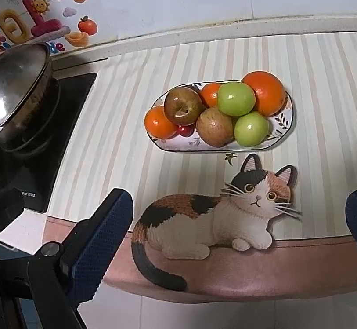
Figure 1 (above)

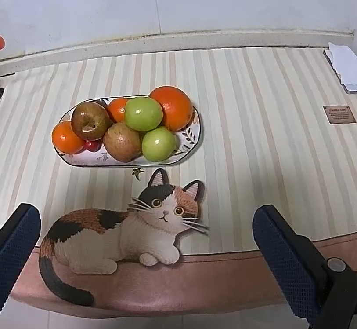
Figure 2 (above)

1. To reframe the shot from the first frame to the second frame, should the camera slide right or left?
Right
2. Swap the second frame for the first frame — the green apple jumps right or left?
Right
